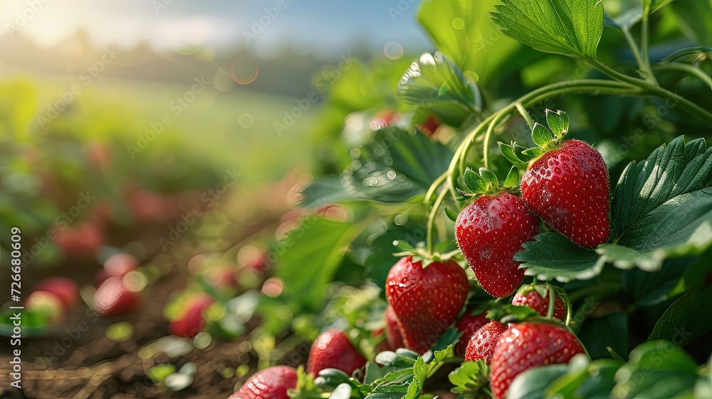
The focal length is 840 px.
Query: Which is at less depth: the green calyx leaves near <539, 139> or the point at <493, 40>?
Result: green calyx leaves near <539, 139>
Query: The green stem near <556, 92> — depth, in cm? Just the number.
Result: 27.9
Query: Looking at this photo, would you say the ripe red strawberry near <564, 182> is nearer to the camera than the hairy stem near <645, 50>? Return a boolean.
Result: true
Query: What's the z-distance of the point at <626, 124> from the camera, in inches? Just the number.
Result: 14.8
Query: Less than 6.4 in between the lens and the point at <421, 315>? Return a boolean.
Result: false
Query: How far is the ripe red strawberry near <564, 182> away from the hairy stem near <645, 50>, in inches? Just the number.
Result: 3.2
